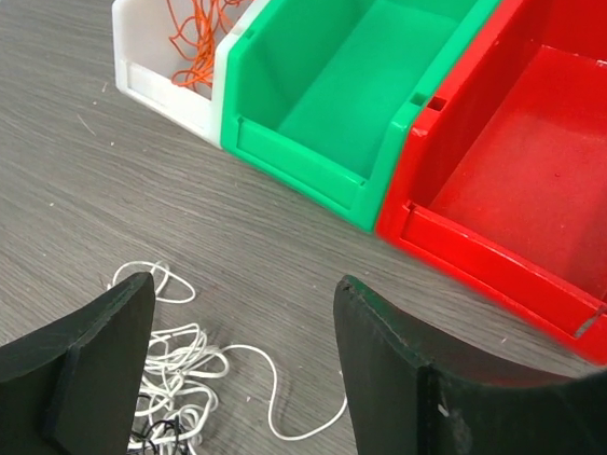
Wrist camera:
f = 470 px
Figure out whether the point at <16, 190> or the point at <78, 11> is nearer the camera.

the point at <16, 190>

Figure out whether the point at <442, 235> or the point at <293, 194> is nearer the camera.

the point at <442, 235>

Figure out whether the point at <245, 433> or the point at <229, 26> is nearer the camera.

the point at <245, 433>

